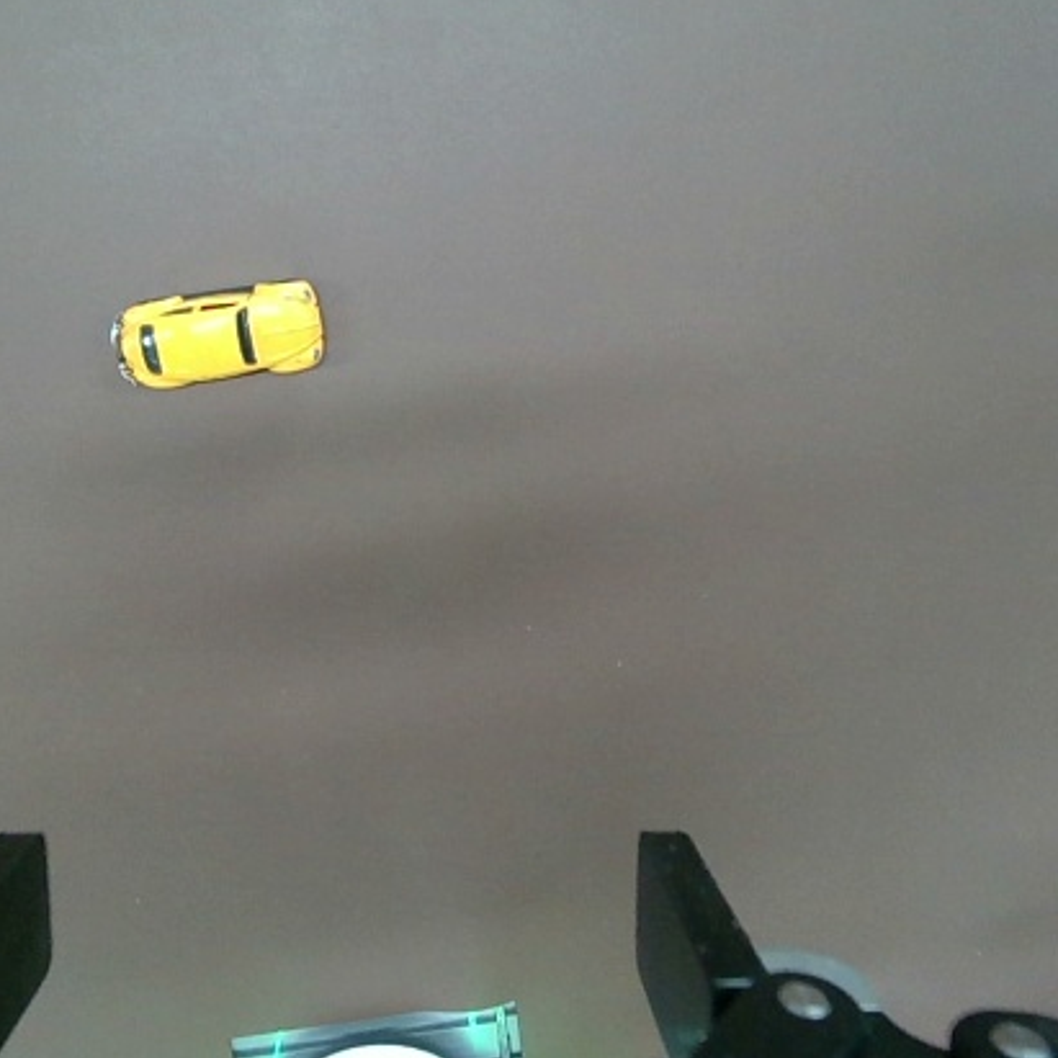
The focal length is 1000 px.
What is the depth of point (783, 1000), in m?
0.103
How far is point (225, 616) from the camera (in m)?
0.586
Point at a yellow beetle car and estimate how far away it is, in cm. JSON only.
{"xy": [217, 335], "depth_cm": 50.9}
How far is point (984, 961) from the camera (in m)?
0.679
